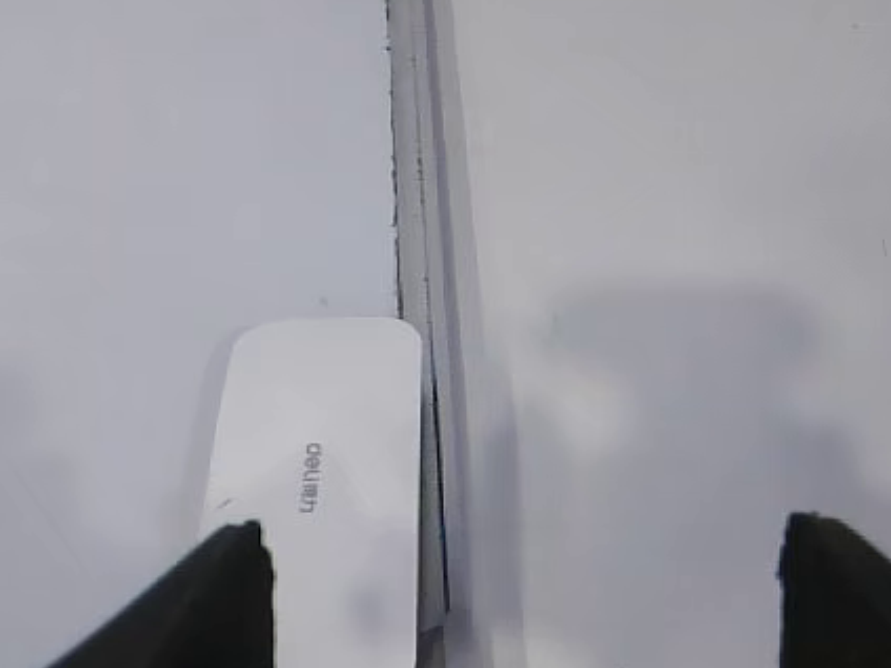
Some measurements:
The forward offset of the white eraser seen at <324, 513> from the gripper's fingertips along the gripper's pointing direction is 0.14m.
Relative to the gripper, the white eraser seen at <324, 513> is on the left.
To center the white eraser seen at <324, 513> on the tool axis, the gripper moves 0.05m to the left and 0.08m down.
